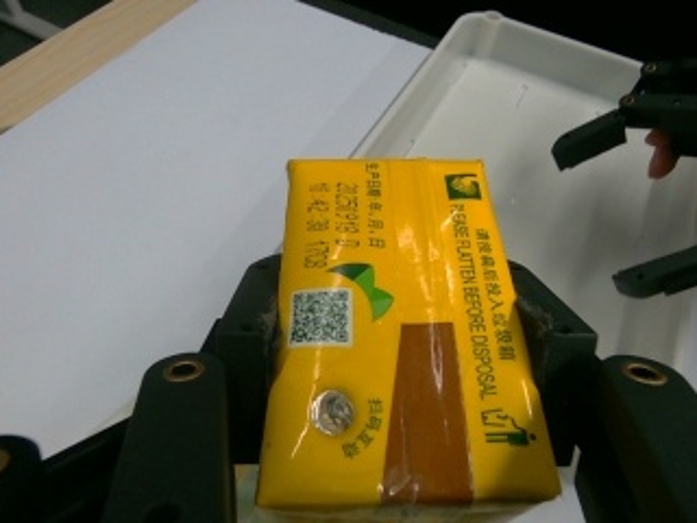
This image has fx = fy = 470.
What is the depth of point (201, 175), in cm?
33.2
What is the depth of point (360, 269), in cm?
8.8
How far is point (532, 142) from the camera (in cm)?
37.0
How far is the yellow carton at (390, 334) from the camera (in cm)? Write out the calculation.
Physical size ~ 4.2 cm
Opposite edges: (282, 334), (521, 334)
Size in the image = 521 - 282 = 239 px
Distance = focal length * physical size / size in the image = 470 * 4.2 / 239 = 8.3 cm
